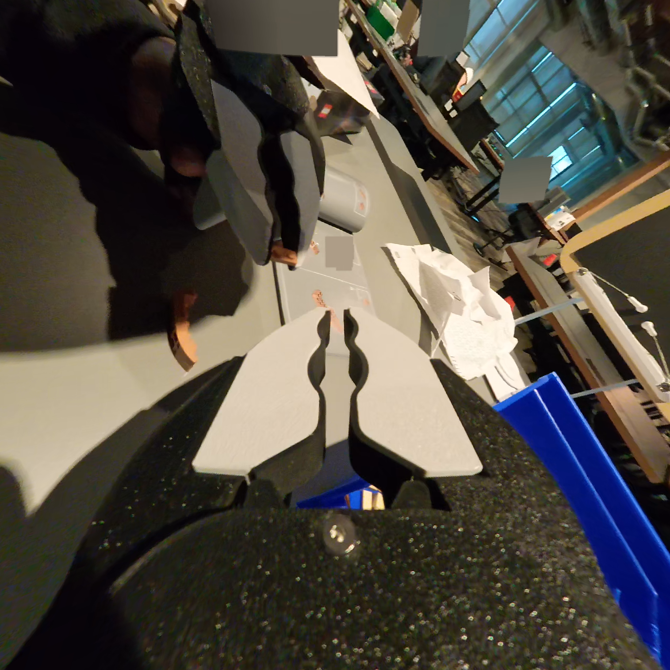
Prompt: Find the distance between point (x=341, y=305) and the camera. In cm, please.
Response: 30.9 cm.

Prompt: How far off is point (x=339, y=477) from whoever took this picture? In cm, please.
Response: 21.6 cm.

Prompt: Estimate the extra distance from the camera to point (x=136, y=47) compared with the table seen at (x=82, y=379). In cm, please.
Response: 2.6 cm.

